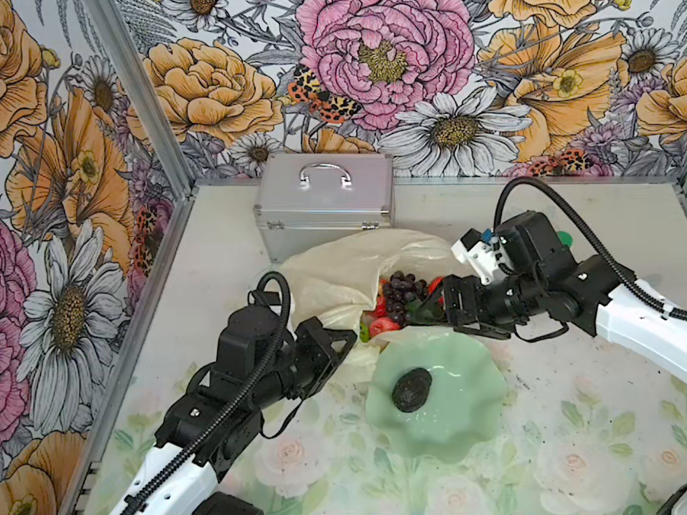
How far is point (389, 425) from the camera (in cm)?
87.0
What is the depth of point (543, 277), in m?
0.631
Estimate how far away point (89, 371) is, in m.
0.917
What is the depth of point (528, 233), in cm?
62.6
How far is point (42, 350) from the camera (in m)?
0.805
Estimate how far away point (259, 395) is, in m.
0.612
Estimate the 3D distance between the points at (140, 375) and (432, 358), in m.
0.514
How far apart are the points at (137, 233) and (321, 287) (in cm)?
51.7
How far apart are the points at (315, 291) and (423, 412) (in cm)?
28.0
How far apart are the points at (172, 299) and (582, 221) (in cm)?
81.9
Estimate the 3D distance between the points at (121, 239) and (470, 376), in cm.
71.6
